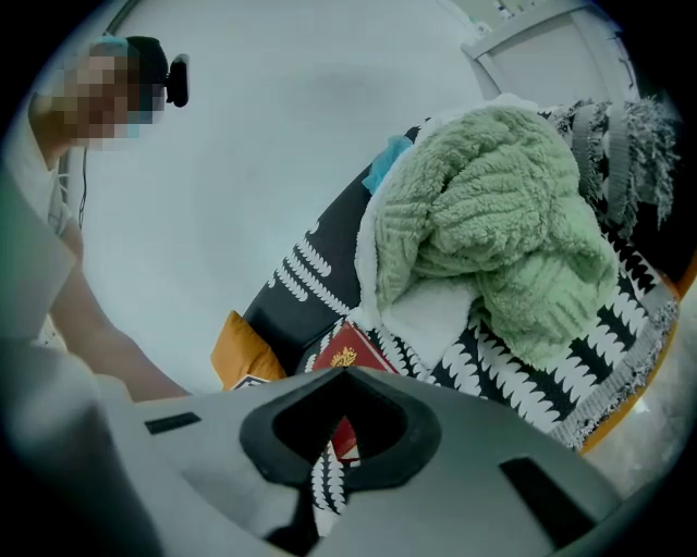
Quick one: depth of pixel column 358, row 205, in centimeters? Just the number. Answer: 43.4
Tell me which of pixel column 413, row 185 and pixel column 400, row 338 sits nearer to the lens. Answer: pixel column 413, row 185
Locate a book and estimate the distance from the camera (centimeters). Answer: column 345, row 356, 34.1 centimeters
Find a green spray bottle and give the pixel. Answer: can't see any green spray bottle
